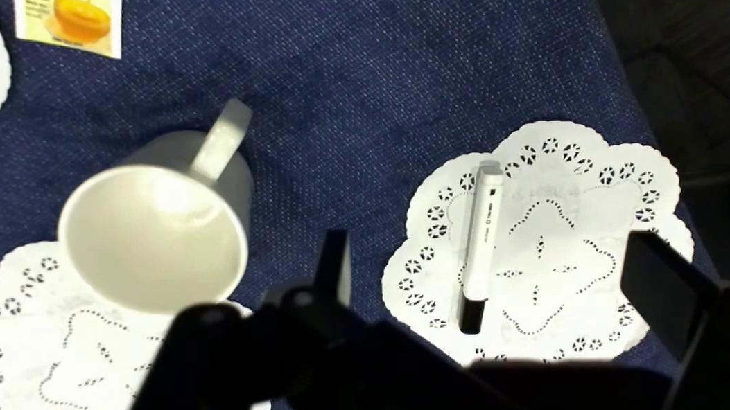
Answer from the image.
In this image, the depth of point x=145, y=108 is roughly 0.326 m.
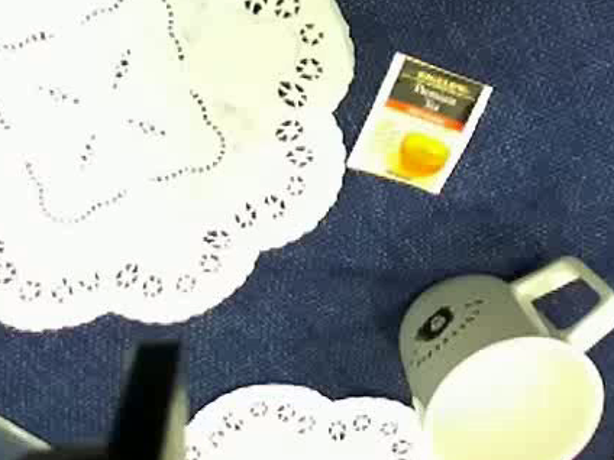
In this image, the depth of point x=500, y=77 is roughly 0.555 m.
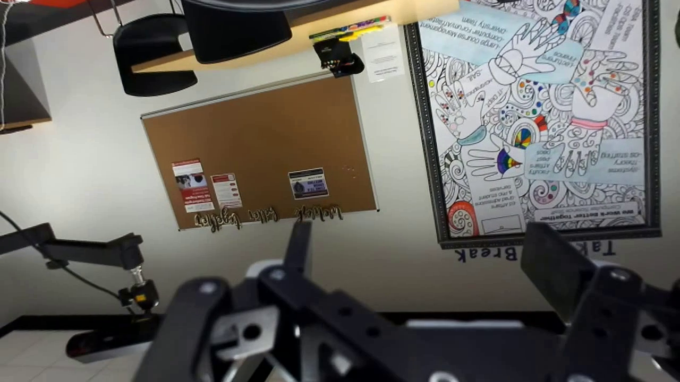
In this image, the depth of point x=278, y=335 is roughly 0.116 m.
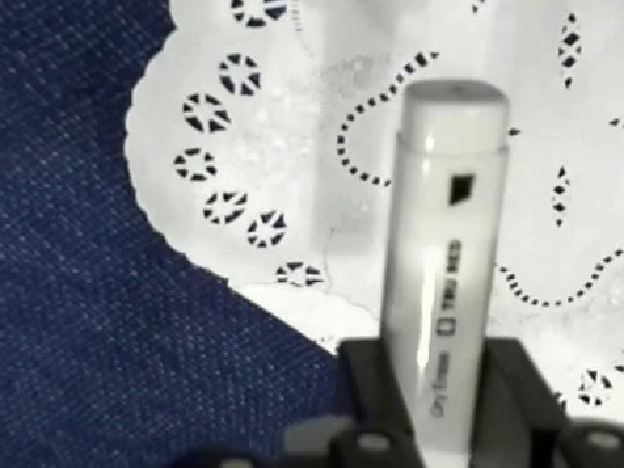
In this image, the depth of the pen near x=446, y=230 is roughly 0.157 m.
